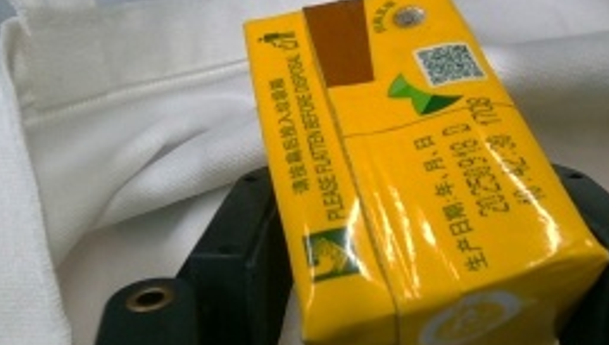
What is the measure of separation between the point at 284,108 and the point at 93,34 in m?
0.11

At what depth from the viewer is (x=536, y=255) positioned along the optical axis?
0.195 ft

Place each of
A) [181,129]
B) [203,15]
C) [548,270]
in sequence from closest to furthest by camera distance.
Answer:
[548,270] < [181,129] < [203,15]

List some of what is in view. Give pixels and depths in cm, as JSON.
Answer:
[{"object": "yellow carton", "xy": [412, 203], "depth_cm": 6.5}]

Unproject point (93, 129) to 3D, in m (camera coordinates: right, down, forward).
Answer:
(-0.061, -0.013, 0.159)

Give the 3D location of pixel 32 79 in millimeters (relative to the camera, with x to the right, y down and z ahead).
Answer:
(-72, -25, 145)

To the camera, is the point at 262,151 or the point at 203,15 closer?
the point at 262,151

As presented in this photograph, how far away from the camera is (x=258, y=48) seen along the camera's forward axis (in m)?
0.08

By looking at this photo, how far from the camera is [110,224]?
0.498 ft

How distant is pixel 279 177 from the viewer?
0.07 metres

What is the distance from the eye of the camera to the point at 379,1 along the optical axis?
0.08m

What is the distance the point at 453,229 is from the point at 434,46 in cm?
3.0

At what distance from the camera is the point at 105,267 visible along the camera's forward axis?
0.15m

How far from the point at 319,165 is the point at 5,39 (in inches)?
4.27

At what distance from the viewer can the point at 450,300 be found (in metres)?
0.06

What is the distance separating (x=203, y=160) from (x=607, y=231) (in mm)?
106

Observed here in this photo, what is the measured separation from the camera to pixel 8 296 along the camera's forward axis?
0.10 meters

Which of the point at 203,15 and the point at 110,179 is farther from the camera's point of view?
the point at 203,15
